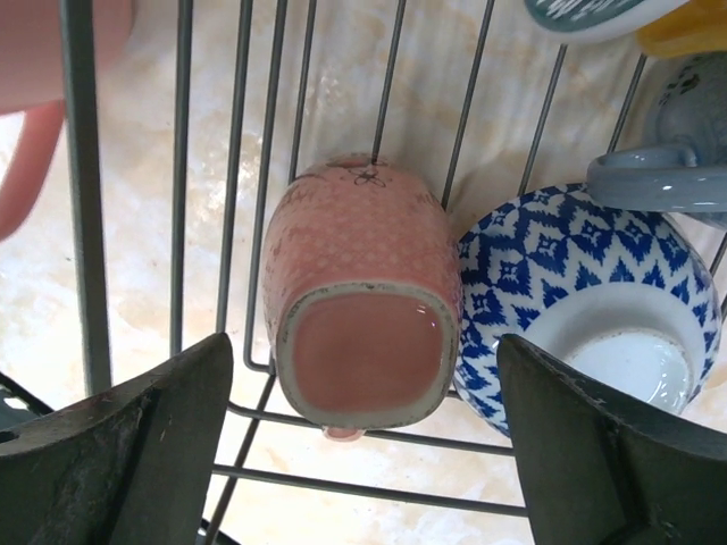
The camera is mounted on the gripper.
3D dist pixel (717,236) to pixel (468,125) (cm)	13
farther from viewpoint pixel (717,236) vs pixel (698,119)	pixel (717,236)
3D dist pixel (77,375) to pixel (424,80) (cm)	22
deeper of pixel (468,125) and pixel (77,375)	pixel (77,375)
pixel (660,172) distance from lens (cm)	14
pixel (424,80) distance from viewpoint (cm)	20
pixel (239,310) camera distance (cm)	24
